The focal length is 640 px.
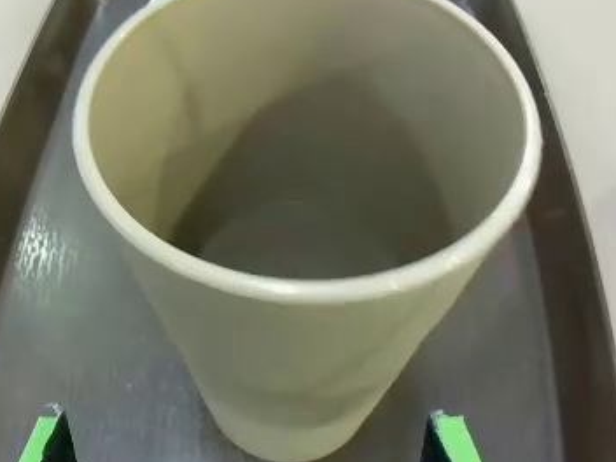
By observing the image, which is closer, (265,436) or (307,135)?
(307,135)

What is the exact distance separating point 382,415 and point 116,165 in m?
0.162

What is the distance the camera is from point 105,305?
0.856 ft

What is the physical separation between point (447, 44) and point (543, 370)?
0.170 m

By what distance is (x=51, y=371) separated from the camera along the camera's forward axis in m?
0.243

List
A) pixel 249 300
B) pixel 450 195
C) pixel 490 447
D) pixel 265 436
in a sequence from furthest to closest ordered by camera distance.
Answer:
pixel 490 447 > pixel 265 436 > pixel 450 195 > pixel 249 300

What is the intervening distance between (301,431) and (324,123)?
0.085 meters

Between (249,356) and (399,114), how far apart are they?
70 mm

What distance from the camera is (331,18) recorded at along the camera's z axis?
138 millimetres

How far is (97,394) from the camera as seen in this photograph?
9.40 inches

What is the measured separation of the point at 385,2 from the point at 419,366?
159 mm

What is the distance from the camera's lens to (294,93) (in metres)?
0.152

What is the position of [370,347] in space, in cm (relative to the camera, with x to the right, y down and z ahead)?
(1.1, 2.0, 10.8)

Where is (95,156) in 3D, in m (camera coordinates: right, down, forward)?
(-0.038, -0.013, 0.108)

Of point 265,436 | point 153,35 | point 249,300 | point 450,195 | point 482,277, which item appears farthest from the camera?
point 482,277

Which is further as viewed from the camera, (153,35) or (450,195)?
(450,195)

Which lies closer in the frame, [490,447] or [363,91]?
[363,91]

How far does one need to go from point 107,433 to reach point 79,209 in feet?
0.367

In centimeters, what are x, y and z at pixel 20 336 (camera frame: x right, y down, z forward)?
(-12.3, 4.6, 25.1)

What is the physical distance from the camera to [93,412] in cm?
23.4

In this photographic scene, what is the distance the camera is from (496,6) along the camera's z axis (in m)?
0.374

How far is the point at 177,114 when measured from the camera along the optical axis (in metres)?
0.139

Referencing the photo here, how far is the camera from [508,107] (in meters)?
0.118
